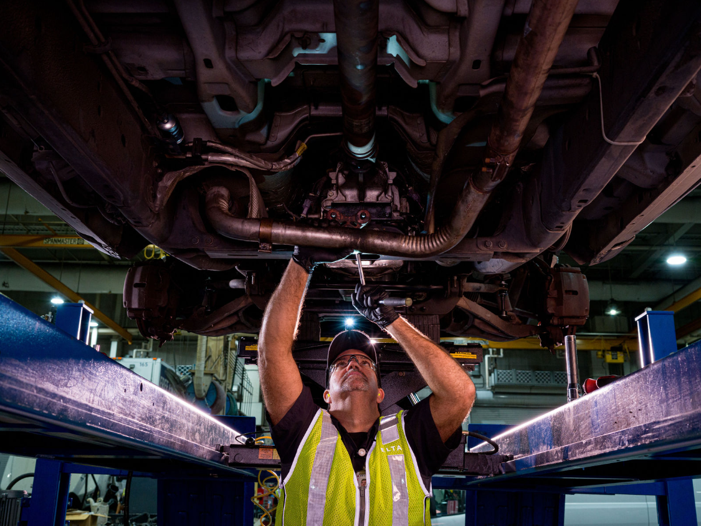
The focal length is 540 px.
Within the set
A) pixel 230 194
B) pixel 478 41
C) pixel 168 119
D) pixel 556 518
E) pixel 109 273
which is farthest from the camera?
pixel 109 273

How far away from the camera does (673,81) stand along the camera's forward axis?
174 cm

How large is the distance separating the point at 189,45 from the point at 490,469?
2524mm

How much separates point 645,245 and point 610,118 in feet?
39.6

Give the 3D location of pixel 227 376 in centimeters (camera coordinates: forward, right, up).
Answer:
(1407, -322, -298)

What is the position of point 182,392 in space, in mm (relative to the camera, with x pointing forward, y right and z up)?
(11375, -3564, -2752)

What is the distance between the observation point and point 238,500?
404 centimetres

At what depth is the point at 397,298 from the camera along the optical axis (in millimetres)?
3877

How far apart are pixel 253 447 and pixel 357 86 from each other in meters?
2.00

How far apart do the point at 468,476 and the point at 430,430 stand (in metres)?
1.22

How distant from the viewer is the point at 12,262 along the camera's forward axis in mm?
14258

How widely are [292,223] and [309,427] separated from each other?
112 centimetres

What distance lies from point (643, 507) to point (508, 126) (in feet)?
23.0

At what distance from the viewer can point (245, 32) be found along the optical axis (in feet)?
7.43

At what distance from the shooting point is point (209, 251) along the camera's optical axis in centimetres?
319

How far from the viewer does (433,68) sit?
2.32 metres

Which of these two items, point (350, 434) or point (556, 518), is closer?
point (350, 434)

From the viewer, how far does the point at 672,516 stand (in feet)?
9.46

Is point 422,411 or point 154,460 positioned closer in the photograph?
point 422,411

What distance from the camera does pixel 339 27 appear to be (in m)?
1.92

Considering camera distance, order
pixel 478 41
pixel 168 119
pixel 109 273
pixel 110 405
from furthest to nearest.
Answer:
pixel 109 273, pixel 168 119, pixel 478 41, pixel 110 405

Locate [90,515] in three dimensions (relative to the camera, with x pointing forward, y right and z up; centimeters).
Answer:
(616, -299, -290)

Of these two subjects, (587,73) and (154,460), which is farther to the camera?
(154,460)
